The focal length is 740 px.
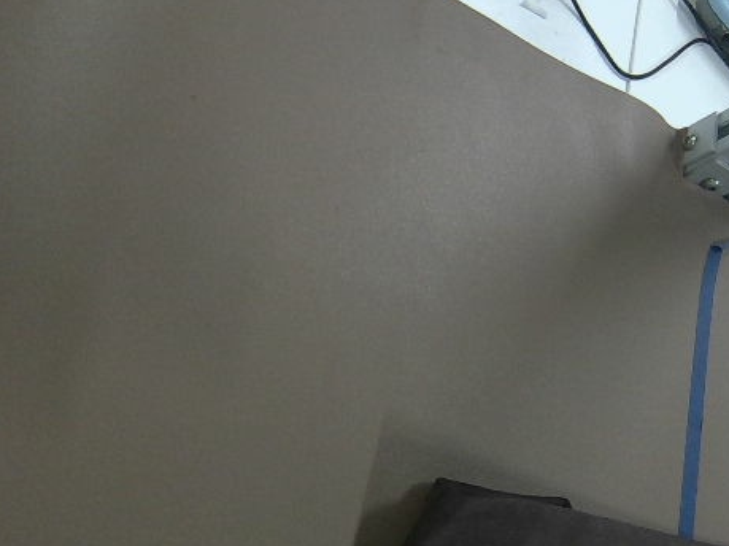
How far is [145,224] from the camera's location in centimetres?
27.8

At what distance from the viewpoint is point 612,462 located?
0.333 meters

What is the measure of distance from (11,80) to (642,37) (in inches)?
19.05

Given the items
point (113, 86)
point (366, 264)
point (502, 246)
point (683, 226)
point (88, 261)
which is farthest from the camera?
point (683, 226)

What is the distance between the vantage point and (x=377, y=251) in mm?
314

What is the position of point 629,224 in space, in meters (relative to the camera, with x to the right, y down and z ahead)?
(0.138, -0.025, 0.378)

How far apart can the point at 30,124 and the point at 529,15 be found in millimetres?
385

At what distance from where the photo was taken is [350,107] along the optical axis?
32.8 cm

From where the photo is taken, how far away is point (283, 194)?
30.3cm

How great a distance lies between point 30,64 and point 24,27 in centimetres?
1.5

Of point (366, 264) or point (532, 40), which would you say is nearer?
point (366, 264)

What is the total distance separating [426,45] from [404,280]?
119 mm

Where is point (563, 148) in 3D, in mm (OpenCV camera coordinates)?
(101, -64, 374)

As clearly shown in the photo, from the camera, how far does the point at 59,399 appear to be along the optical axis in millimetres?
250

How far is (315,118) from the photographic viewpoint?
0.320 metres

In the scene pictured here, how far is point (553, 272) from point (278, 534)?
0.176 m

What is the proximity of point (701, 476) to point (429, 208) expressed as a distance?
0.627 ft

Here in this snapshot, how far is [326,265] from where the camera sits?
0.993ft

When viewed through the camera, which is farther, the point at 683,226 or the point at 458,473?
the point at 683,226

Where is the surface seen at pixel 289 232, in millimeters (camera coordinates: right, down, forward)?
(-30, -16, 300)

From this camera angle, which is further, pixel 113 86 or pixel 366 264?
pixel 366 264

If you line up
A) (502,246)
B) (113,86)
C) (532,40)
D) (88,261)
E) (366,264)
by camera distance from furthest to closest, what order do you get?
1. (532,40)
2. (502,246)
3. (366,264)
4. (113,86)
5. (88,261)

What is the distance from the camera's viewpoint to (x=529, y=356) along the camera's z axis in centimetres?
33.1
